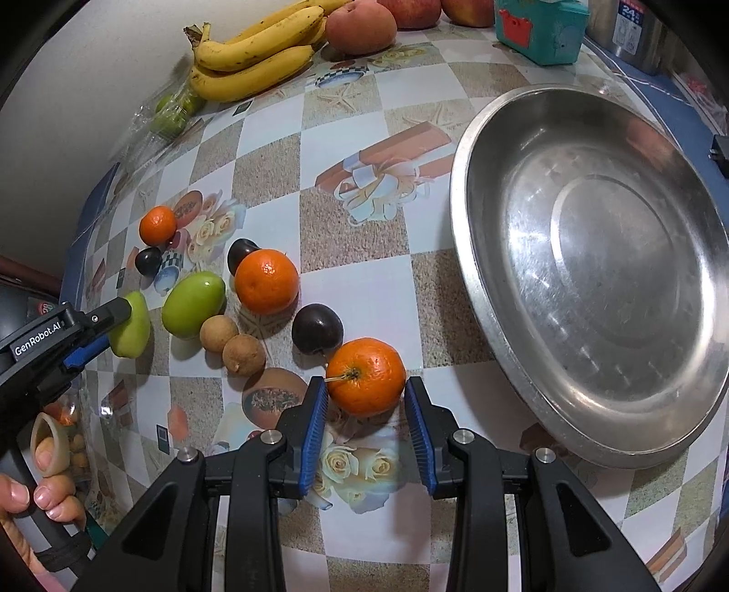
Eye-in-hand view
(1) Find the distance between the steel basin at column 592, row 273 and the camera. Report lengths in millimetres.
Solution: Looks like 117 mm.
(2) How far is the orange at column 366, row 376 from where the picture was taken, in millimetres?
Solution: Depth: 117 mm.
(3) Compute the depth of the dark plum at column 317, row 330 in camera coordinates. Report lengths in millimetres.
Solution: Close to 139 mm.
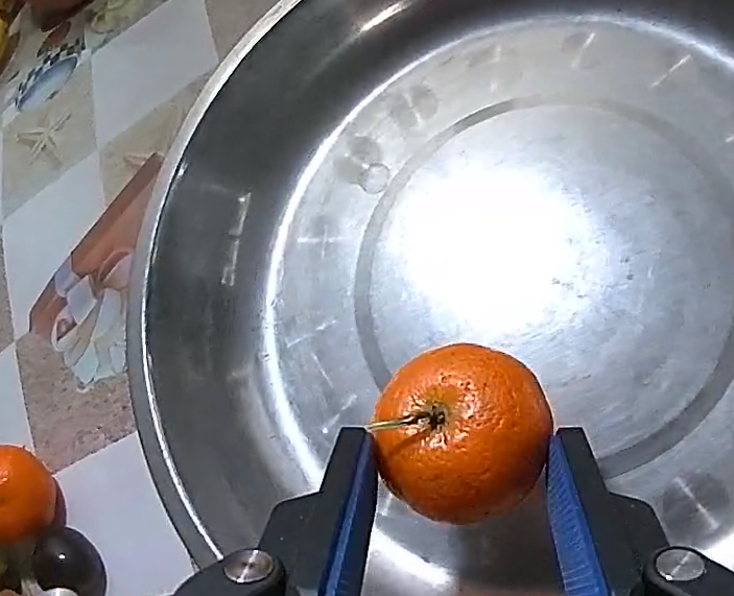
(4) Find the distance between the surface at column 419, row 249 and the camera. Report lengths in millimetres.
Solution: Looks like 189 mm.
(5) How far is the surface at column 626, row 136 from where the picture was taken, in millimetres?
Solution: Depth: 172 mm.
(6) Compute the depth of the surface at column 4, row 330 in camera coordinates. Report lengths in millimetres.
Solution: Close to 255 mm.
